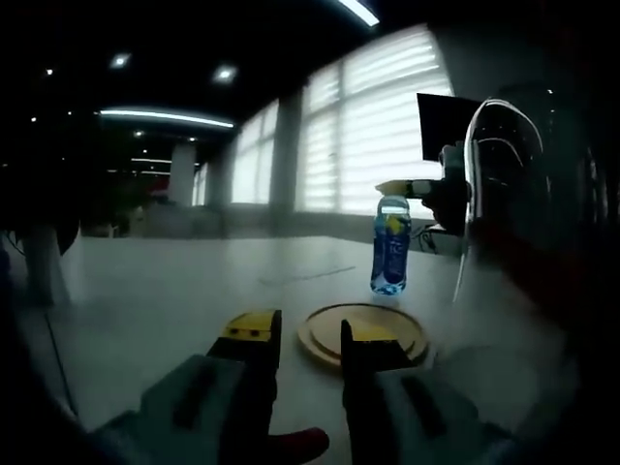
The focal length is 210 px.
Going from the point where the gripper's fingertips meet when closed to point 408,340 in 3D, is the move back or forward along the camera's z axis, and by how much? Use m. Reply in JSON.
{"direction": "forward", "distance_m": 0.071}

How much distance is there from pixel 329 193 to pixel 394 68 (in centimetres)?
141.8

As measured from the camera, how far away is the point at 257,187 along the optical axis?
3135 millimetres

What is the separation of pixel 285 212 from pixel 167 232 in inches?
69.39

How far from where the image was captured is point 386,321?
0.25m

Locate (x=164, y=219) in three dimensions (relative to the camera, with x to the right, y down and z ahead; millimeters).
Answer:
(-726, -20, 801)

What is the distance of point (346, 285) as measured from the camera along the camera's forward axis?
1.431ft

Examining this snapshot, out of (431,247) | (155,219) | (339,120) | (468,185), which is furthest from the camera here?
(339,120)

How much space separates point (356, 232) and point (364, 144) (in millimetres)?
778

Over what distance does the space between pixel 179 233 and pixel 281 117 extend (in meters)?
2.51

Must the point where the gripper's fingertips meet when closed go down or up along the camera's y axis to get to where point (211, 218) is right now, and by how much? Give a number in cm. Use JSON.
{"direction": "up", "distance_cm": 7.7}

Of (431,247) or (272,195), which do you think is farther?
(272,195)

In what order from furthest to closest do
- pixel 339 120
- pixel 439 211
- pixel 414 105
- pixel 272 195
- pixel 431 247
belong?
pixel 272 195, pixel 339 120, pixel 414 105, pixel 431 247, pixel 439 211

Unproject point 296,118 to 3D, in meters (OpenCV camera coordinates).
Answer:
(-0.221, -1.389, 2.456)

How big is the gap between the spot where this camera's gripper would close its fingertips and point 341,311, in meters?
0.18

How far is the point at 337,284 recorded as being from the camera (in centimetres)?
43.8

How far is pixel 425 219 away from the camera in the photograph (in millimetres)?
1278

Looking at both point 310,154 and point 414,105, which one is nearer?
point 414,105

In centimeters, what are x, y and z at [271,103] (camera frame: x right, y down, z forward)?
(-71.1, -204.3, 299.5)

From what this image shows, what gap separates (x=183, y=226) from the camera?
86.9 centimetres

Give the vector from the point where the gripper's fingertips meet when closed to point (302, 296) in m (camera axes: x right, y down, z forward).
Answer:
(-0.017, 0.084, 0.234)

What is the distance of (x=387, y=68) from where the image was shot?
1.42 metres

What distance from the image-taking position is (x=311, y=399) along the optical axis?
125 millimetres

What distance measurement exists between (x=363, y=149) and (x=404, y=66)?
927 mm

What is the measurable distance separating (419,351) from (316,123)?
2.38m

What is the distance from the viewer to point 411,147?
1353 mm

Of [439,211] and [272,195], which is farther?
[272,195]
